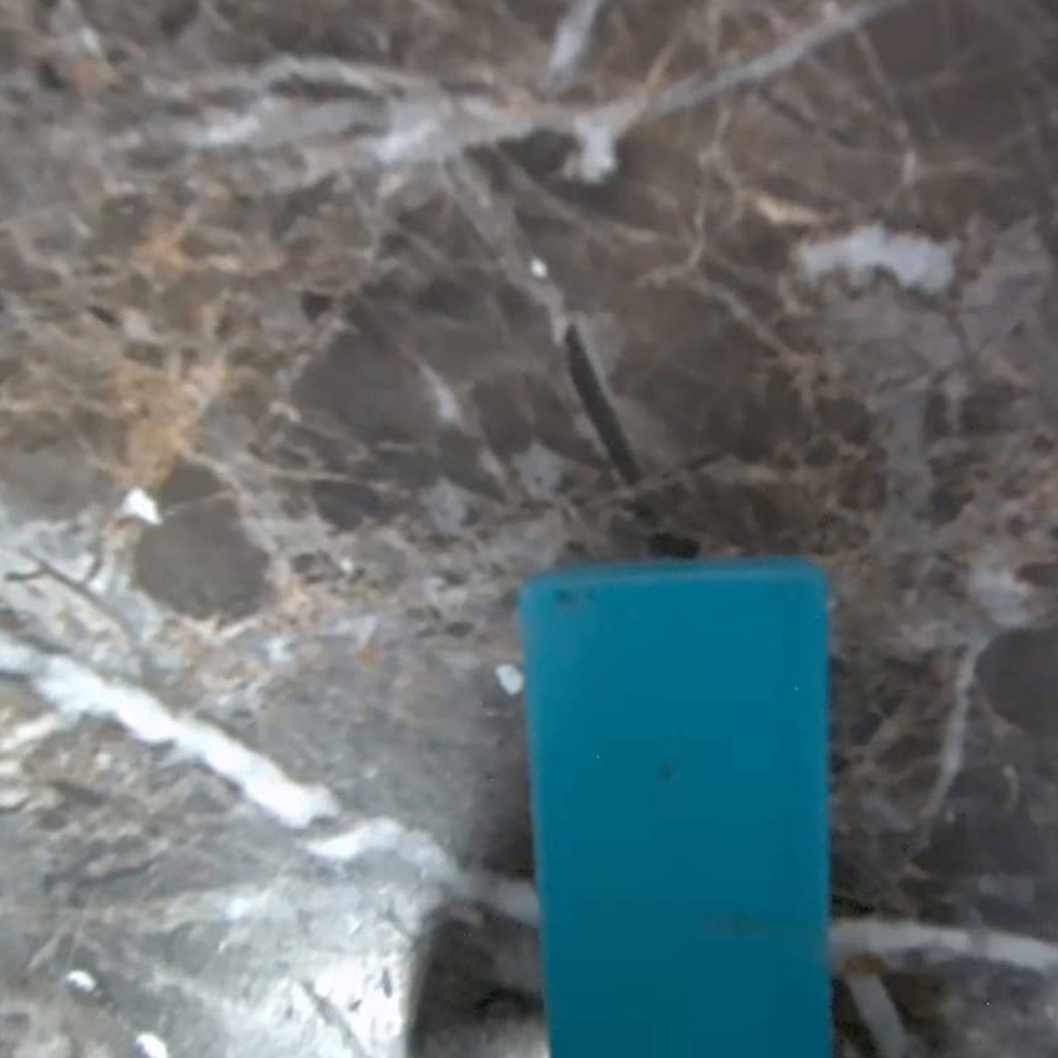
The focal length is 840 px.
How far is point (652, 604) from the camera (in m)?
0.08
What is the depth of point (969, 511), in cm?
9.0
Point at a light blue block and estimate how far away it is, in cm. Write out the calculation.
Position in the image: (673, 655)
Edge pixels: (546, 961), (827, 958)
Span in the image = √((827 − 546)² + (961 − 958)²) = 281 px
Real span ≈ 2.8 cm
Distance from the camera = focal length × real span ÷ span in the image = 840 × 2.8 ÷ 281 = 8.4 cm
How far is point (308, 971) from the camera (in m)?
0.10
